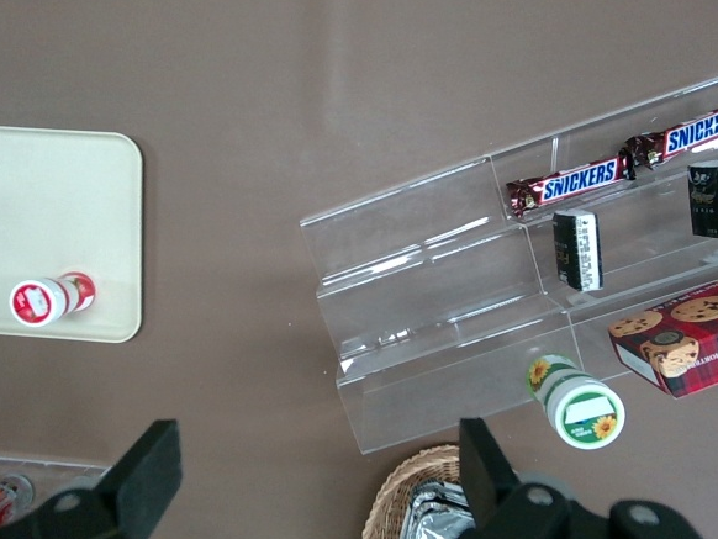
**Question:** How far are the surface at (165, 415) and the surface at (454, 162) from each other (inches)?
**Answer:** ~19.0in

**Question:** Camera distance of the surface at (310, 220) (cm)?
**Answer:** Looks like 58.4cm.

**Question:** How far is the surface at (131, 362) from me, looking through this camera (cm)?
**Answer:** Depth: 62.9cm.

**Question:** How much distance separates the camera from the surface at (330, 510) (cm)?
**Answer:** 65.3cm.

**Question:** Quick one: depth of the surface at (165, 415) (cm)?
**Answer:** I'd say 63.9cm.

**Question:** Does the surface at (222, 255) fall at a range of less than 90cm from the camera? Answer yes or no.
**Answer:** yes

